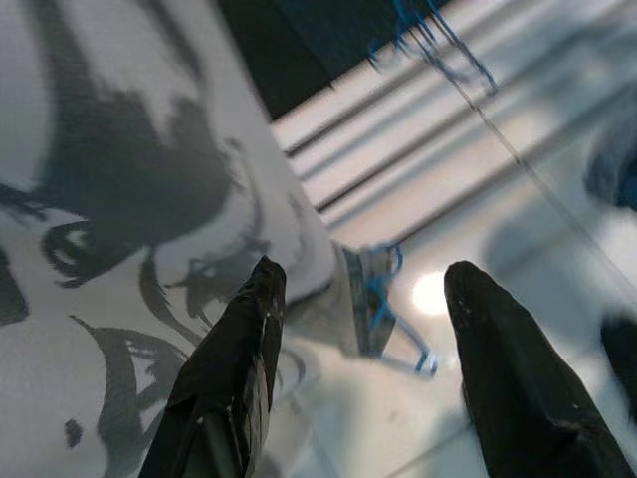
How far off is the point at column 525, row 37 from whoever took this picture? Report lengths in m.
Answer:
about 0.667 meters
How do the point at column 385, row 375 and the point at column 326, row 106 compare, which is closer to the camera?
Answer:
the point at column 385, row 375
distance camera the point at column 432, row 52
Report lengths in m.
Answer:
about 0.693 meters
